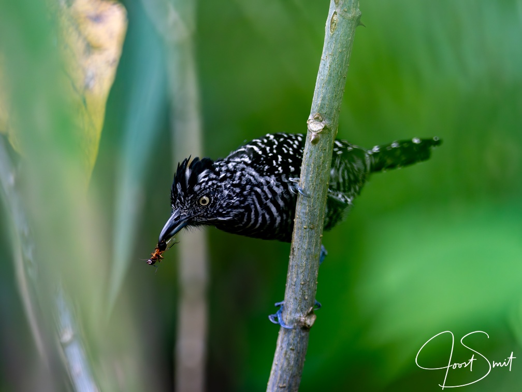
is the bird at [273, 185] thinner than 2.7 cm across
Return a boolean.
False
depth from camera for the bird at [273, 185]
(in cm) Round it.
30 cm
